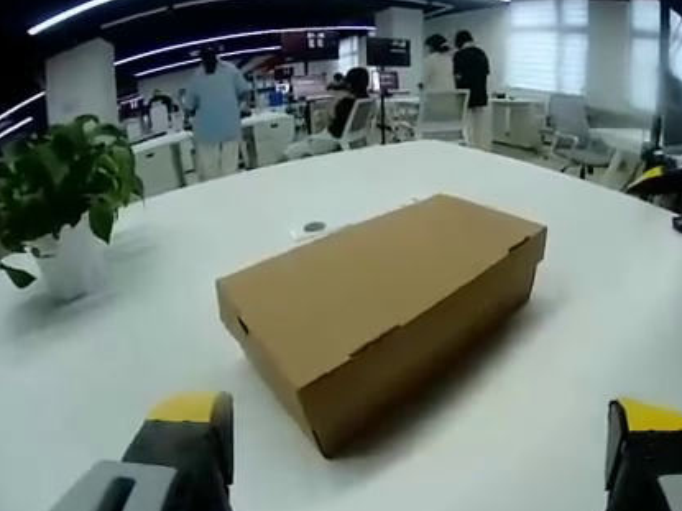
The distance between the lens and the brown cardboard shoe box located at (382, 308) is 9.6 in.
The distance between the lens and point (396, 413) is 10.2 in.
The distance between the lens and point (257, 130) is 113.9 in.
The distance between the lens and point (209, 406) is 3.6 in.
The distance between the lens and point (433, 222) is 14.1 in.
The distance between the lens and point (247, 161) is 117.6 in.
